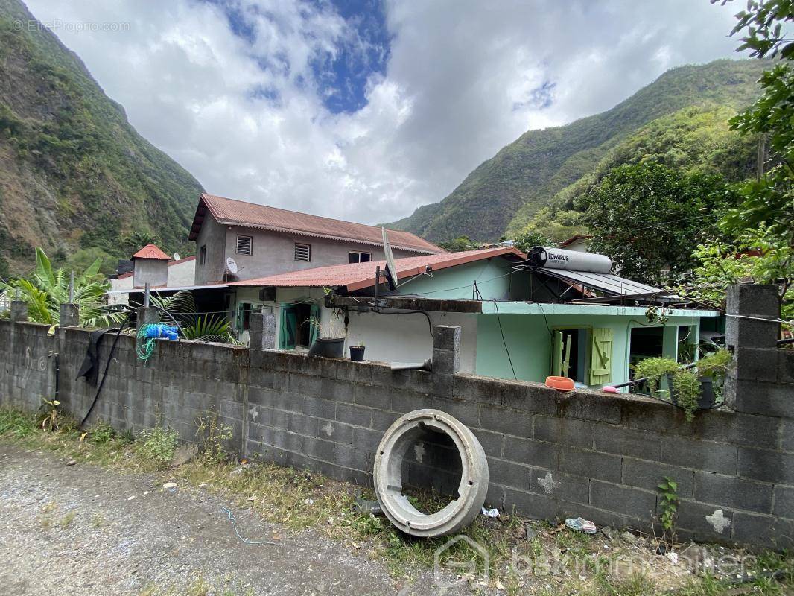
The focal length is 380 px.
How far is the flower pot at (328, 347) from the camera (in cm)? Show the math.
Edges: (309, 349), (344, 349)
Real size ≈ 38.1 cm
Size in pixels = 344 - 309 = 35 px
Distance = focal length · real size / size in pixels = 380 · 38.1 / 35 = 413.7 cm
